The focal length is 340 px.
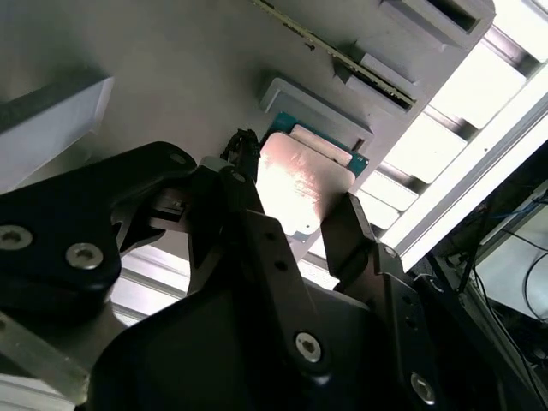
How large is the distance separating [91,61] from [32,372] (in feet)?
0.485

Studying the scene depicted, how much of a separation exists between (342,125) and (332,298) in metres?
0.101

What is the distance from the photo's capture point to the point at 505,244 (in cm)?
111.6

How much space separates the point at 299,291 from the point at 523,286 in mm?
1503

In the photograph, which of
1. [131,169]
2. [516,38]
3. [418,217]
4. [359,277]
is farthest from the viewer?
[418,217]

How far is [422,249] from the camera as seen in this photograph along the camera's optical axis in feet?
0.751

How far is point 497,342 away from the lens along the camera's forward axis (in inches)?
37.71

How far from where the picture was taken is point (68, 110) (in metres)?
0.138

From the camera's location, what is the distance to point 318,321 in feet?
0.234

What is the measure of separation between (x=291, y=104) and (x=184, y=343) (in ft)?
0.408

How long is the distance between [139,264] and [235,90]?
0.144m

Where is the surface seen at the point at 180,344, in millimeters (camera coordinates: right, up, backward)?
(-17, -26, -62)

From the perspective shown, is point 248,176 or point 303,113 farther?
point 303,113

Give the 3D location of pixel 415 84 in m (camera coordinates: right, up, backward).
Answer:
(0.070, 0.058, -0.164)

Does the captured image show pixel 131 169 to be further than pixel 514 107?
No

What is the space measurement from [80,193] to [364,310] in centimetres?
7.7

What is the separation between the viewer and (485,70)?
16.7cm

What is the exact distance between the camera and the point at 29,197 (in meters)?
0.071

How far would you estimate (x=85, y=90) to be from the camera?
0.480 feet

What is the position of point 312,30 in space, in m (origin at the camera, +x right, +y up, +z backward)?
(0.018, 0.078, -0.153)

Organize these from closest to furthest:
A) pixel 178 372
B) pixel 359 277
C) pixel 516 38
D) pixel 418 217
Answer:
pixel 178 372 < pixel 359 277 < pixel 516 38 < pixel 418 217

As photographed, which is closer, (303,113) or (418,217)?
(303,113)

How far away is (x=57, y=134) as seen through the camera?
0.139 metres
